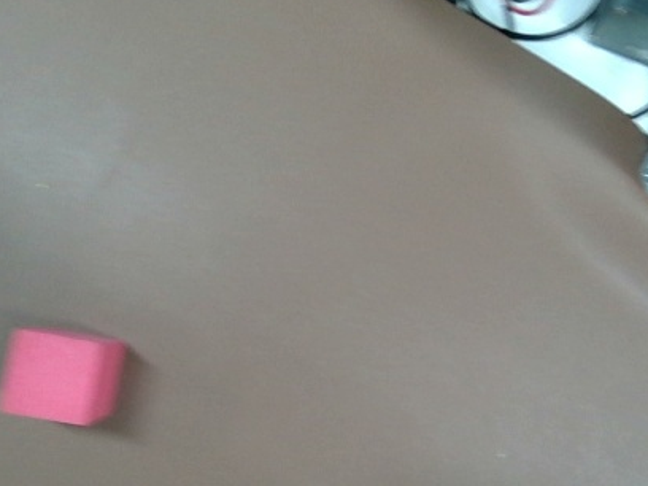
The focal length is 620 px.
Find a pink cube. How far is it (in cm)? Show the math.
Location: (61, 375)
Opposite edges: (5, 366), (117, 385)
Apparent size = sqrt((117 - 5)^2 + (385 - 366)^2) = 114 px
Physical size: about 7.7 cm
Depth = focal length * physical size / apparent size = 620 * 7.7 / 114 = 41.9 cm
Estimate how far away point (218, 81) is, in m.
0.500
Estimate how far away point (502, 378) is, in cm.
51.5
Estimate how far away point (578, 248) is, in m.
0.524
